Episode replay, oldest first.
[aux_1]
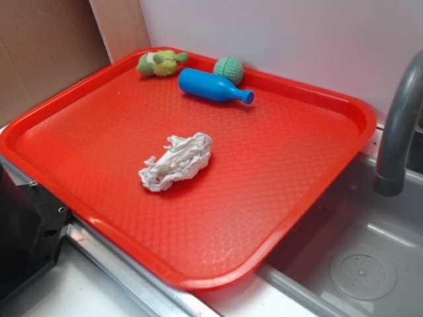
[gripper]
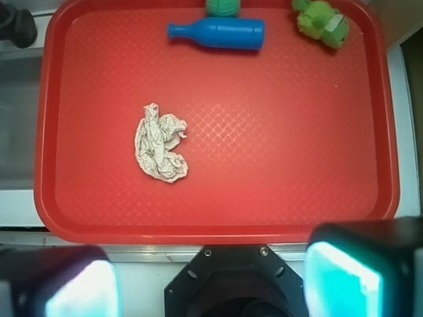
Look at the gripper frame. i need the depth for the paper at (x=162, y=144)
0.294 meters
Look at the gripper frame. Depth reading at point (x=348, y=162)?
0.301 meters
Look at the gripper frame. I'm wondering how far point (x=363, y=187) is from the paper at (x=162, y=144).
0.241 meters
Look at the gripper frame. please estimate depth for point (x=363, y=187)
0.297 meters
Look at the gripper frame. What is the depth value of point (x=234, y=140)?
0.303 meters
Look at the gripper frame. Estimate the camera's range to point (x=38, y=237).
0.298 meters
